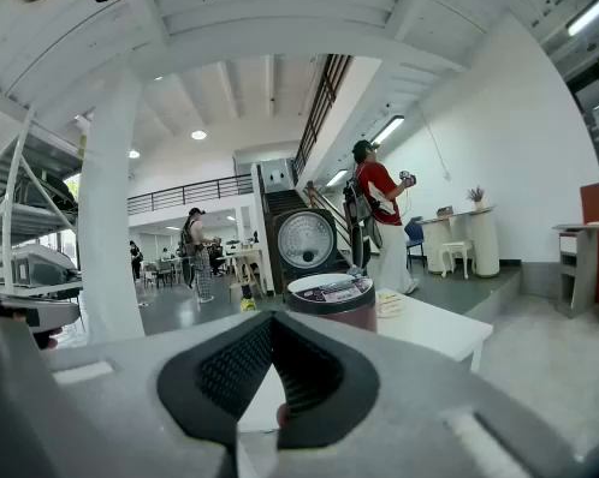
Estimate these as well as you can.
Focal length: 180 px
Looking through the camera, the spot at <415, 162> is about 2.78 metres away.
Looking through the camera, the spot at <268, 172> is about 6.43 metres away.
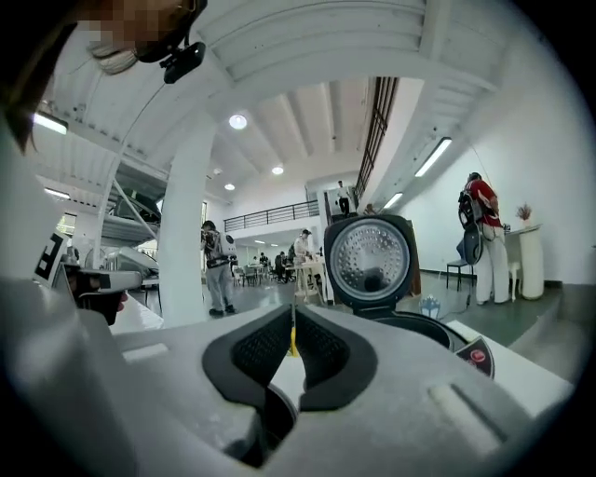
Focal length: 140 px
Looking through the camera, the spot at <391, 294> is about 0.34 metres away.
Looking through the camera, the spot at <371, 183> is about 3.45 metres away.
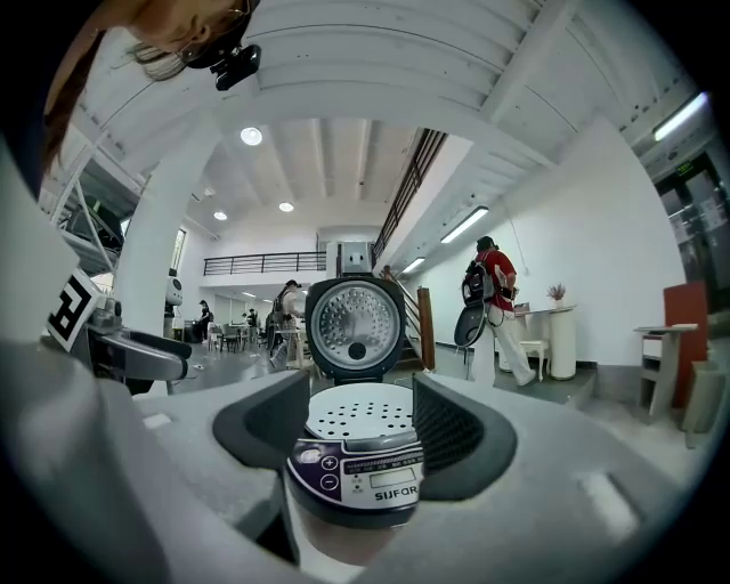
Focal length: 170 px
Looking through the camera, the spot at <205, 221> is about 5.30 metres away.
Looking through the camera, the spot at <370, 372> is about 0.42 metres away.
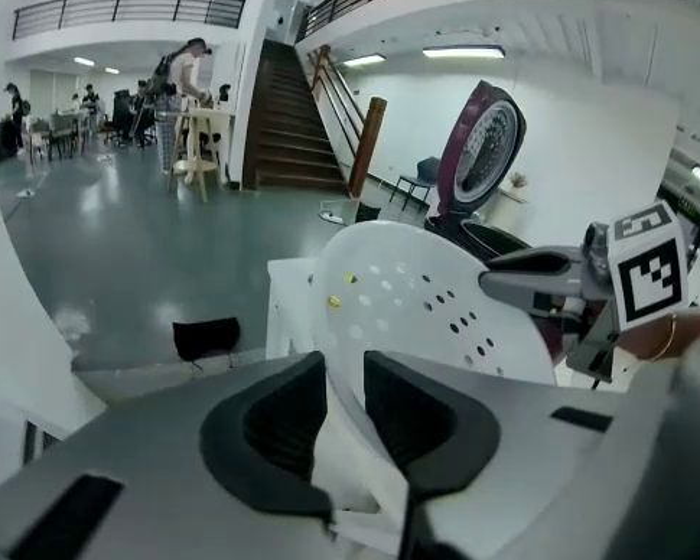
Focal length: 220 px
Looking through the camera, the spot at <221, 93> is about 1.92 metres away.
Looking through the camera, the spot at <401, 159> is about 3.36 metres away.
